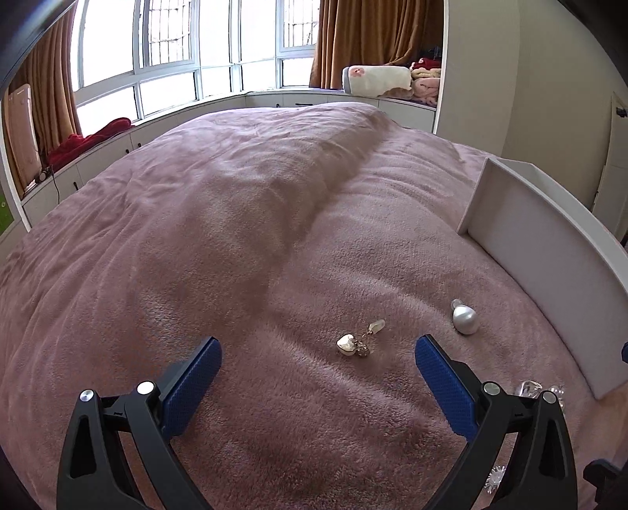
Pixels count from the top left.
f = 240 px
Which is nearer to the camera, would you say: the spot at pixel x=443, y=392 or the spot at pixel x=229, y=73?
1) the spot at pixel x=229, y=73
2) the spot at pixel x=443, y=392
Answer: 2
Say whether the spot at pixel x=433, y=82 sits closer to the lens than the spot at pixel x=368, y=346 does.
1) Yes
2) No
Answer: 2
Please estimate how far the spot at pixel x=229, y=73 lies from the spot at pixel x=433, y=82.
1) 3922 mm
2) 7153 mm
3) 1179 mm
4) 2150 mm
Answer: 4
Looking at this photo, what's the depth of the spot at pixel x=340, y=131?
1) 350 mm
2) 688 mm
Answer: 1
